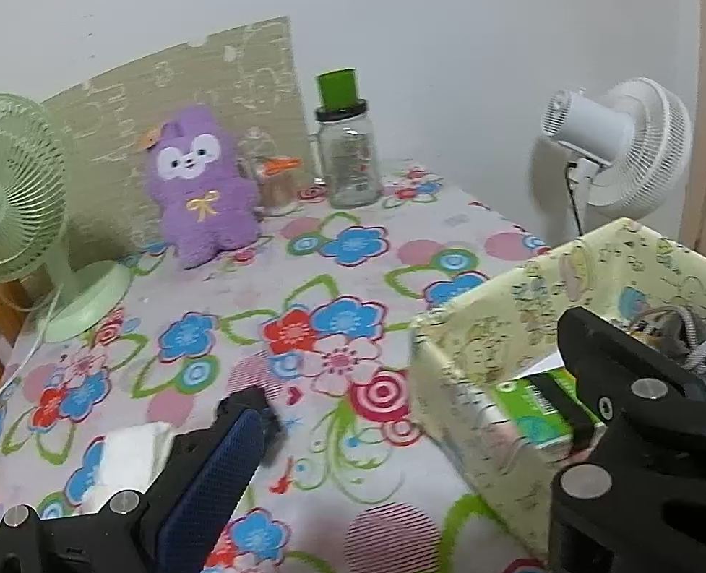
How far is point (457, 535) from where the picture was taken?
1) 227 millimeters
2) 327 millimeters
1)
What's the depth of point (402, 514) in this frame?
1) 248 millimeters
2) 400 millimeters
3) 647 millimeters
1)
What distance is point (183, 121) from the camera at?
1) 1240 millimeters
2) 584 millimeters
2)
